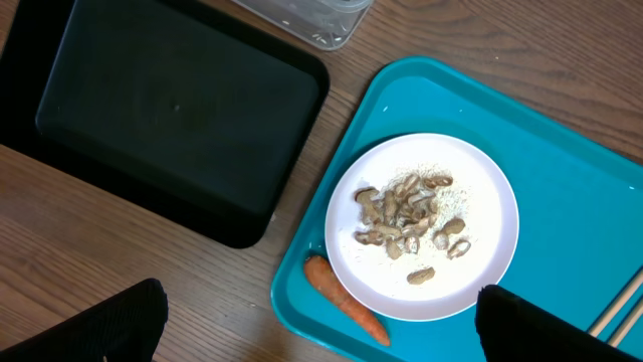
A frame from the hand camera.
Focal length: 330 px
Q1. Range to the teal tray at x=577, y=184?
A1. about 32.5 cm

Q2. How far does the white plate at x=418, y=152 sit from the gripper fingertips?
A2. about 24.6 cm

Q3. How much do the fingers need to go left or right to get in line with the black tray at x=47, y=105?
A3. left 27.4 cm

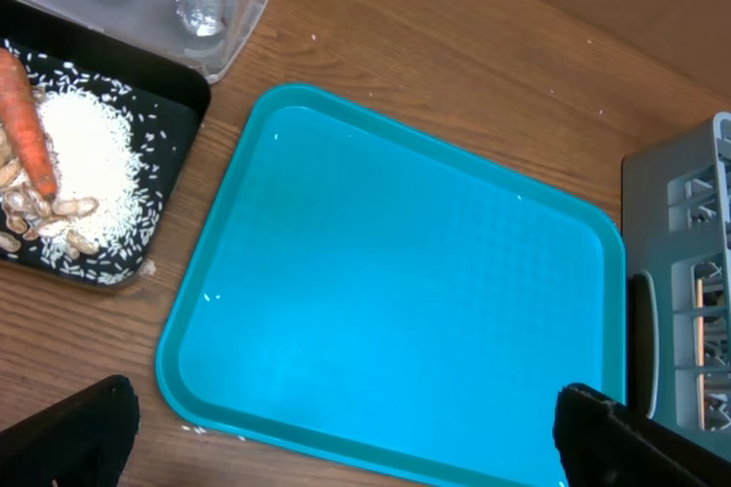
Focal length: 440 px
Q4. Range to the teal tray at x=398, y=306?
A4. about 38.5 cm

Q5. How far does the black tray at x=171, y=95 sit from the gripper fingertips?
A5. about 35.4 cm

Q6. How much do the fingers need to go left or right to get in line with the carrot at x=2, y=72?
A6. left 25.0 cm

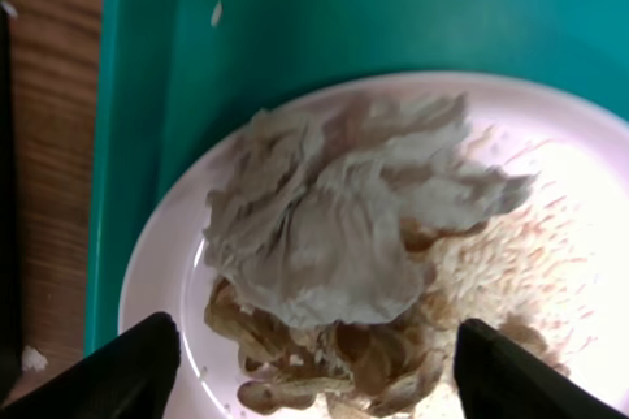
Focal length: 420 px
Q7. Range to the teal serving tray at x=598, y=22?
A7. about 11.4 cm

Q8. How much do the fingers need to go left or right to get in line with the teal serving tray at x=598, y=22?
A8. right 7.7 cm

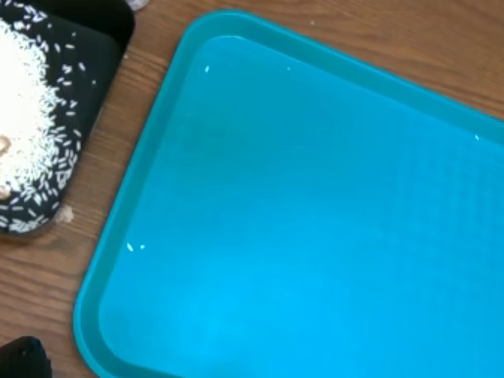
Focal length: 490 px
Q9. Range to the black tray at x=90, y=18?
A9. about 36.7 cm

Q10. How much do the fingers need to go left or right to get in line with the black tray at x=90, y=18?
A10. left 14.6 cm

